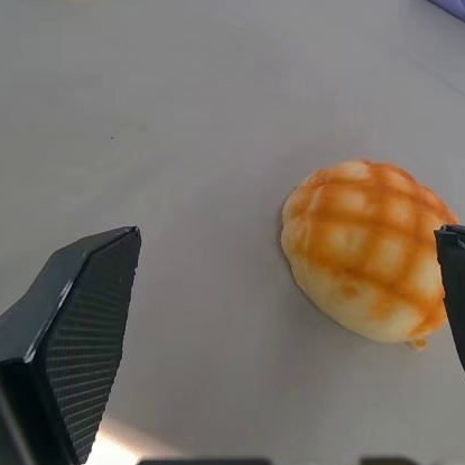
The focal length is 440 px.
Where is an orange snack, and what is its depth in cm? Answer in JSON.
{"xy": [360, 220], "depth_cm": 19.4}
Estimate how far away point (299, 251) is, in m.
0.197
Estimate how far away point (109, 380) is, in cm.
8.1
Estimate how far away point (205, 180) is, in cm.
22.3
